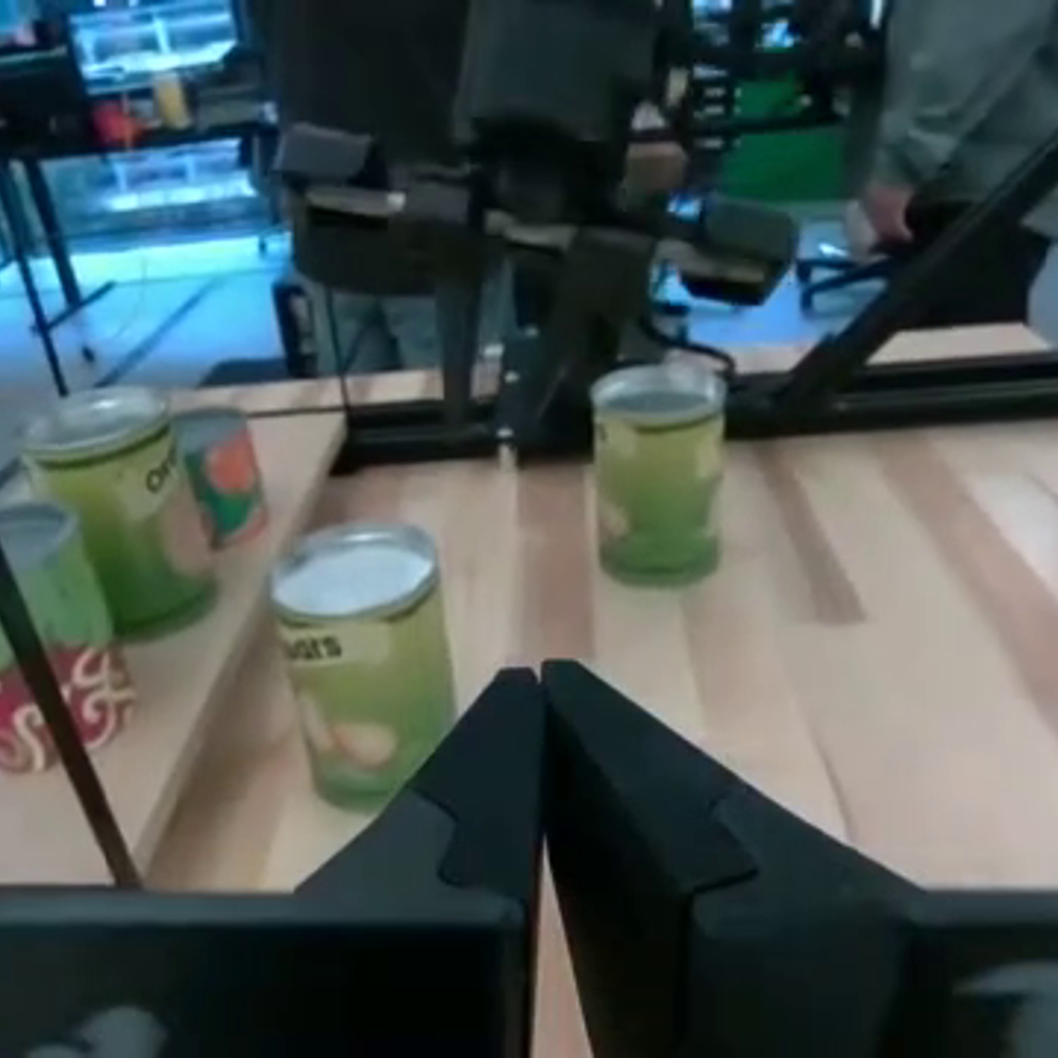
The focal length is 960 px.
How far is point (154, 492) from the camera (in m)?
0.410
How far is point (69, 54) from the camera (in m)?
3.336
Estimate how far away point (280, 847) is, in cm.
37.7
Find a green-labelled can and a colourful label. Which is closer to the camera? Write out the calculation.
Green-labelled can: at (653, 401), depth ≈ 47.8 cm
Colourful label: at (371, 671), depth ≈ 34.8 cm
Depths: 34.8 < 47.8
Closer to the camera: colourful label
